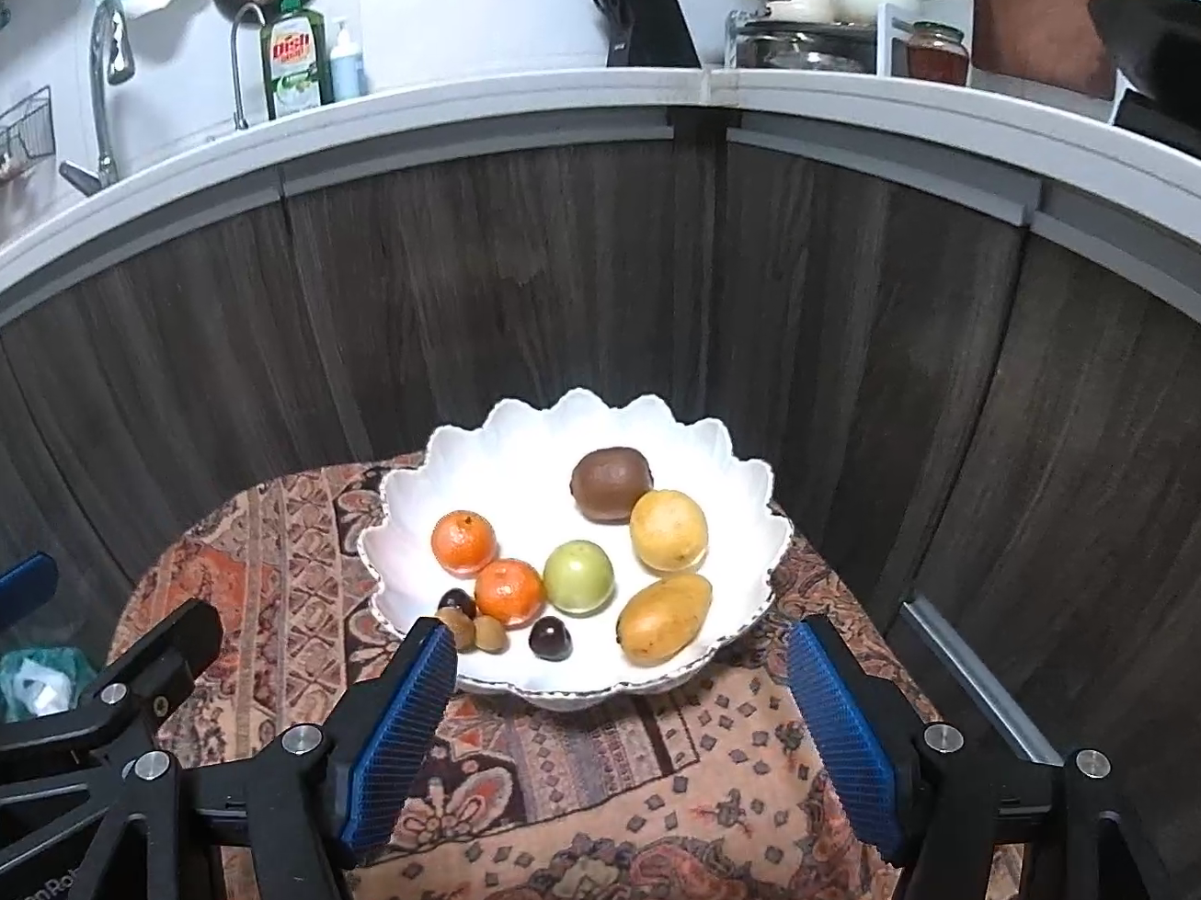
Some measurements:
Query: Is the width of the kiwi at pixel (x=611, y=484) above 3 cm? (Y/N)
Result: Y
Query: Can I get the width of the green fruit at pixel (x=578, y=573)? Answer in centimeters. A rough figure will do.
Result: Roughly 5 cm.
Query: Which sits in front relative to the camera, the metal strip at pixel (x=981, y=686) or the mango at pixel (x=664, y=617)?
Result: The nearer one is the mango.
Query: need width of the mango at pixel (x=664, y=617)
Answer in centimeters. A rough figure will do.
Result: Maybe 4 cm.
Query: Please determine how far apart the metal strip at pixel (x=981, y=686) and the yellow round fruit at pixel (x=669, y=529) are. Answer in centimeters. A rough figure will do.
Result: About 30 cm apart.
Query: How far off is the white scalloped bowl at pixel (x=521, y=451) from whoever took this picture? Answer in centimeters. A rough figure will do.
Result: The camera is 46 cm from the white scalloped bowl at pixel (x=521, y=451).
